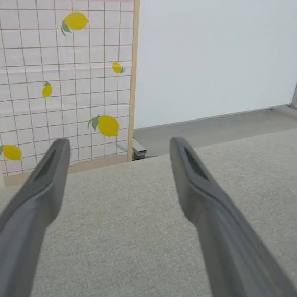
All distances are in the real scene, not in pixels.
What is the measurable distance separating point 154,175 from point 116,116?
0.495 meters

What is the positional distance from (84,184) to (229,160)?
0.234 metres

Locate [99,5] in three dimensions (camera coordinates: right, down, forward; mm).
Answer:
(-130, -384, 653)

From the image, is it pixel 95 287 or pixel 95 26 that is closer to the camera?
pixel 95 287

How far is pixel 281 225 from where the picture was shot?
32.1 centimetres

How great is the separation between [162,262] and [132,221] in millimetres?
56

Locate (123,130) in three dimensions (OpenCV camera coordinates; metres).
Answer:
(-0.086, -0.063, 0.873)

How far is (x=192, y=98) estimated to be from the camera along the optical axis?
1.194 m

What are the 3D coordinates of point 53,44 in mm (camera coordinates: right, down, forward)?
(-254, -279, 642)

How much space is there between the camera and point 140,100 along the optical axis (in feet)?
3.491

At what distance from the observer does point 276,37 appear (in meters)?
1.268

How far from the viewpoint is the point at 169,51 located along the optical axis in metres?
1.025

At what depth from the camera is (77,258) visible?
0.243 metres

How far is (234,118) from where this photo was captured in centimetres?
144.7

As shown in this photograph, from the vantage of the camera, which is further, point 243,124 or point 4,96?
point 243,124

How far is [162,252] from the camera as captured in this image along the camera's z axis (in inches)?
10.39

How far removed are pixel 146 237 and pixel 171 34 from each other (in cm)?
89.8

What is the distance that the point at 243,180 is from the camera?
1.285 feet

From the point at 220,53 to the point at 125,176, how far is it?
96.7cm

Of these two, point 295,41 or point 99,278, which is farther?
point 295,41

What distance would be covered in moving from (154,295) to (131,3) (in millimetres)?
708

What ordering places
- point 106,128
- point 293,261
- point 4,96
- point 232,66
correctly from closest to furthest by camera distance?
point 293,261 < point 4,96 < point 106,128 < point 232,66

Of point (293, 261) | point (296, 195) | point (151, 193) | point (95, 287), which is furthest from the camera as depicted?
point (296, 195)
